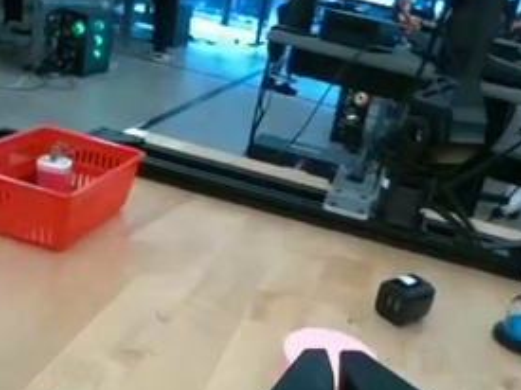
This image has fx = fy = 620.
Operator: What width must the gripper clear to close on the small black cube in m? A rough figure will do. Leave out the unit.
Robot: 0.05
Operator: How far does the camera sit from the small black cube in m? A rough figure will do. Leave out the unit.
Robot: 0.50
